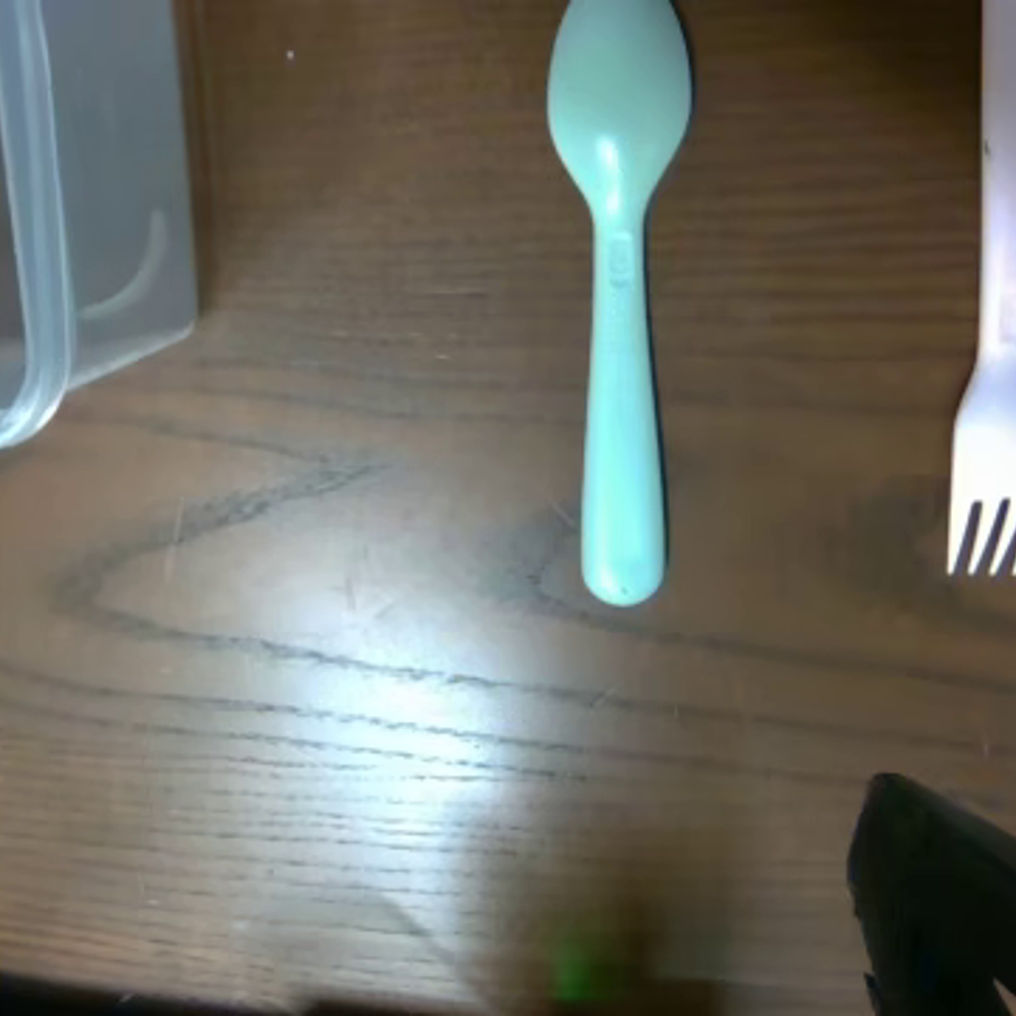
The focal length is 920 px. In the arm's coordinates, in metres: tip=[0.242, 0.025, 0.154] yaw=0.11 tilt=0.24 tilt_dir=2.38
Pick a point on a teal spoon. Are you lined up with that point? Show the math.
Teal spoon: pixel (619, 80)
Going straight down, the gripper lands at: (496, 484)
Offset right in the image: about 0.026 m
Offset up in the image: about 0.102 m
Image right, in the arm's axes = (cos(yaw), sin(yaw)) = (cos(0.11), sin(0.11)) = (0.994, 0.110)
Image up, in the arm's axes = (-sin(yaw), cos(yaw)) = (-0.110, 0.994)
Move = offset right * image right + offset up * image up = 0.026 * (0.994, 0.110) + 0.102 * (-0.110, 0.994) = (0.015, 0.104) m
Target = tip + move = (0.242, 0.025) + (0.015, 0.104) = (0.257, 0.129) m
Length of the move = sqrt(0.015^2 + 0.104^2) = 0.105 m
Lined up (within 0.02 m)? 0.105 >= 0.02, so no
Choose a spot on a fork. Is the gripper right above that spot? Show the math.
Fork: pixel (1014, 419)
Going straight down, the gripper lands at: (496, 484)
Offset right in the image: about 0.125 m
Offset up in the image: about 0.024 m
Image right, in the arm's axes = (cos(yaw), sin(yaw)) = (cos(0.11), sin(0.11)) = (0.994, 0.110)
Image up, in the arm's axes = (-sin(yaw), cos(yaw)) = (-0.110, 0.994)
Move = offset right * image right + offset up * image up = 0.125 * (0.994, 0.110) + 0.024 * (-0.110, 0.994) = (0.122, 0.038) m
Target = tip + move = (0.242, 0.025) + (0.122, 0.038) = (0.364, 0.063) m
Length of the move = sqrt(0.122^2 + 0.038^2) = 0.128 m
Lined up (within 0.02 m)? 0.128 >= 0.02, so no
